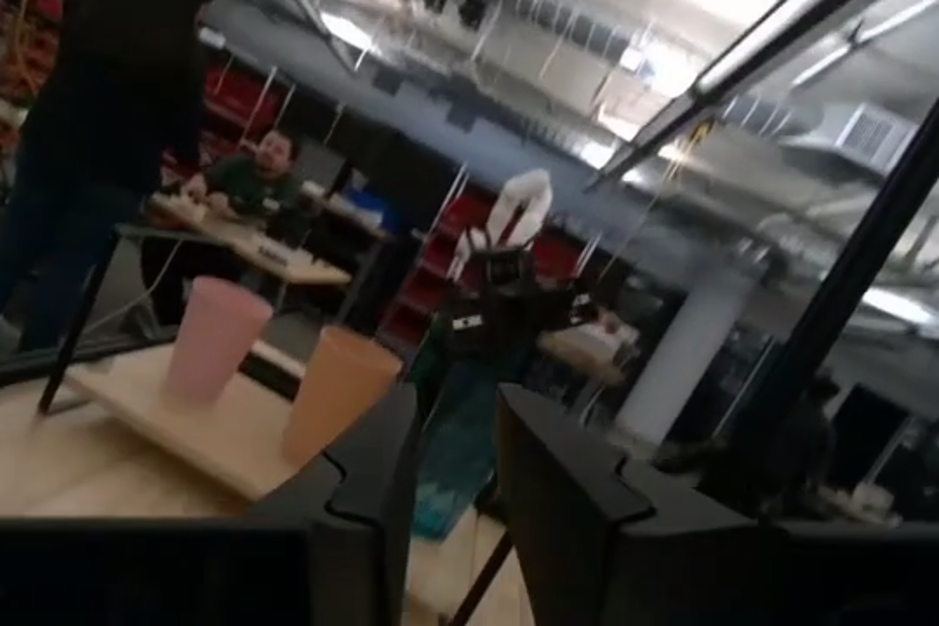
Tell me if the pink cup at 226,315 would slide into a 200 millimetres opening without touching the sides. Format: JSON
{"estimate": true}

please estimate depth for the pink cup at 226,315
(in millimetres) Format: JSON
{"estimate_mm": 528}

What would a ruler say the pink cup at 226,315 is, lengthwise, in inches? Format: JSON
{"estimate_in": 5.1}

